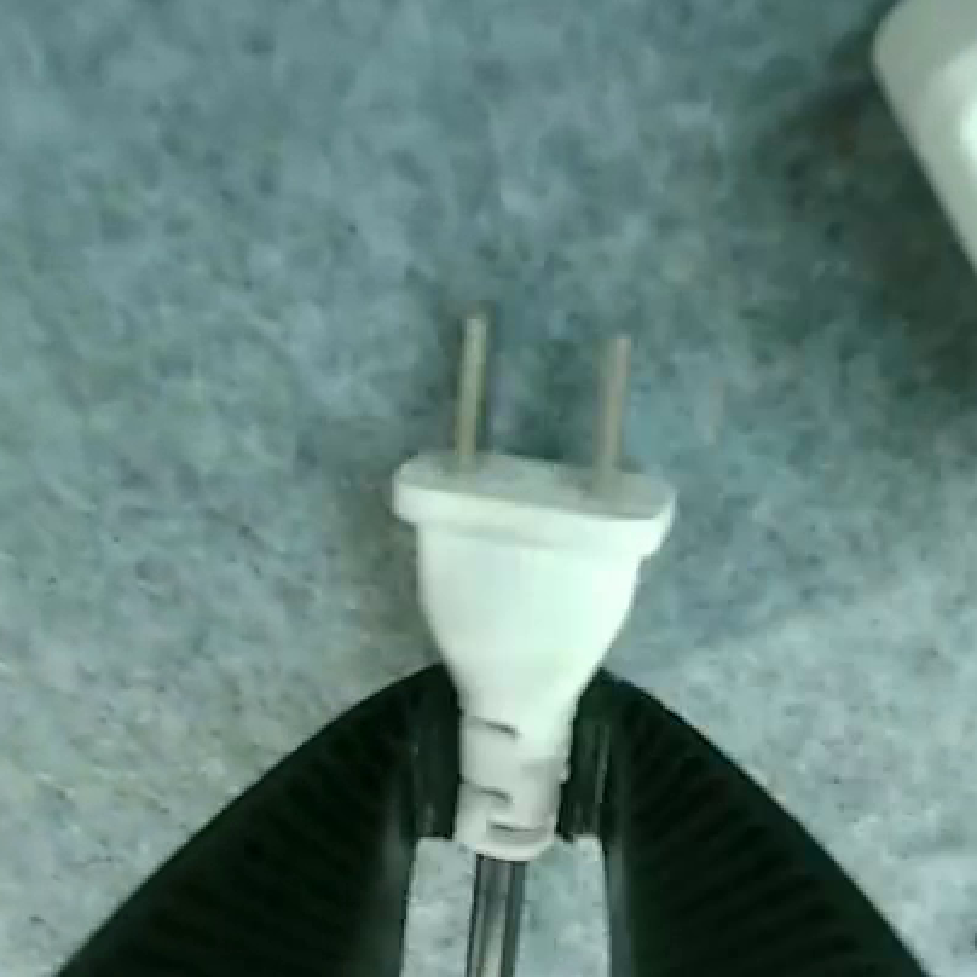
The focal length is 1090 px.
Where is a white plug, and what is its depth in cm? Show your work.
Pixel: (535, 547)
Opposite edges: (418, 547), (622, 622)
Size in the image = sqrt((622 - 418)**2 + (622 - 547)**2) = 217 px
Physical size ~ 2.0 cm
Depth = focal length * physical size / size in the image = 1090 * 2.0 / 217 = 10.0 cm
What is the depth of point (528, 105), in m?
0.087
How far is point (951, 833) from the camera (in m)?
0.126
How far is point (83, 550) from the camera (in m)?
0.116
